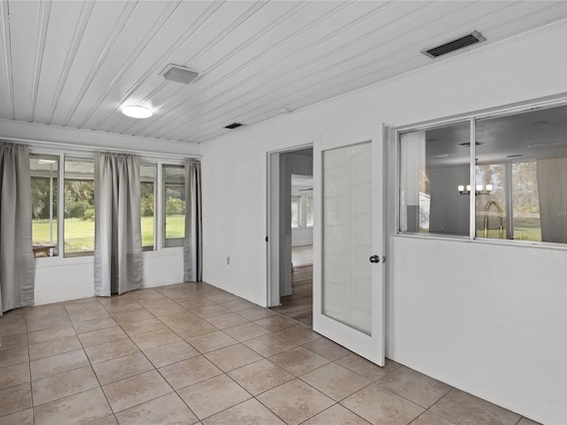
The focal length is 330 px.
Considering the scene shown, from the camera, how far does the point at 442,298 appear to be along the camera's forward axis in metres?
2.74

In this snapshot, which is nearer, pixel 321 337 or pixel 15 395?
pixel 15 395

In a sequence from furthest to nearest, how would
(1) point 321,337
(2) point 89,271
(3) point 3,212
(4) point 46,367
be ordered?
(2) point 89,271 → (3) point 3,212 → (1) point 321,337 → (4) point 46,367

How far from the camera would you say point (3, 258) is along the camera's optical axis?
4336 millimetres

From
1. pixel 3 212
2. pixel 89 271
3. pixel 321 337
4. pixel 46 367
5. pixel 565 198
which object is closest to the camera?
pixel 565 198

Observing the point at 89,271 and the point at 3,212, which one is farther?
the point at 89,271

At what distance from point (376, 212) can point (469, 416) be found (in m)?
1.64

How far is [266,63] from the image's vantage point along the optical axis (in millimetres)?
2708

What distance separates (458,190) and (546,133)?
68 cm

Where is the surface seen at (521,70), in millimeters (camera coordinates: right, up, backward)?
(1635, 978, -2309)

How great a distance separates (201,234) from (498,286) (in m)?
4.84

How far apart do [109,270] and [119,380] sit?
2.86 meters

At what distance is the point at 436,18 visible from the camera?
2083 millimetres

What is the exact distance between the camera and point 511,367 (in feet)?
7.77

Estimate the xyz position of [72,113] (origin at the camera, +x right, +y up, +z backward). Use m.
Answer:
(-2.73, 1.29, -4.15)

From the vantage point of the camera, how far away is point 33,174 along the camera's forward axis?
4.80 meters

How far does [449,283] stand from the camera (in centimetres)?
271

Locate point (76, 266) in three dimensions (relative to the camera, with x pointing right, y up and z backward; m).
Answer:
(-3.26, -0.86, -5.05)

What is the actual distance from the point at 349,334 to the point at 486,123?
224 cm

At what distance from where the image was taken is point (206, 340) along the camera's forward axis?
11.6 feet

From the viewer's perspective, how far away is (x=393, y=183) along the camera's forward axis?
3112mm

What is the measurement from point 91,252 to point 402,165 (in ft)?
16.1
